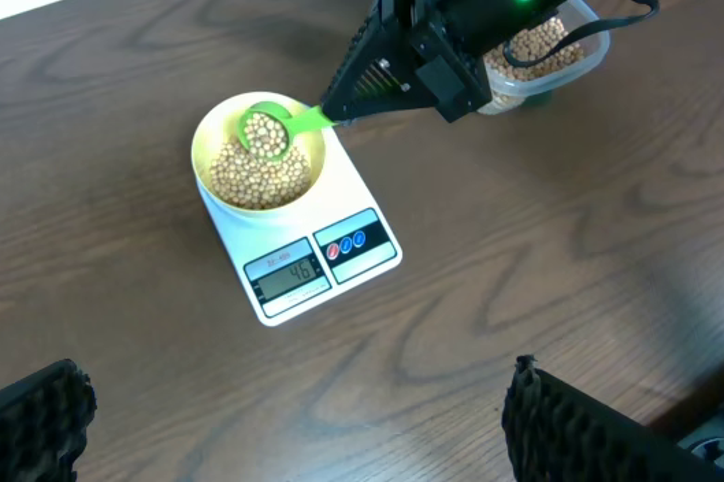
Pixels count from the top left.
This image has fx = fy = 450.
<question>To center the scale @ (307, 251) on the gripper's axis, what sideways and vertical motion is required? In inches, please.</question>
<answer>You'd move 0.2 inches right and 5.0 inches down.</answer>
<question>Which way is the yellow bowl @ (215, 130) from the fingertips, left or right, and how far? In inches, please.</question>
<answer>Close to 3.2 inches left.</answer>
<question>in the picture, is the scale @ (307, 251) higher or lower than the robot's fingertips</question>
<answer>The scale @ (307, 251) is higher in the picture.</answer>
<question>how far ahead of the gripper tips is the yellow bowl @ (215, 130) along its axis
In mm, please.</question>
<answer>337 millimeters.</answer>
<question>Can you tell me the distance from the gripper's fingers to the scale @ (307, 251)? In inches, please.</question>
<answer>Around 12.9 inches to the scale @ (307, 251).</answer>
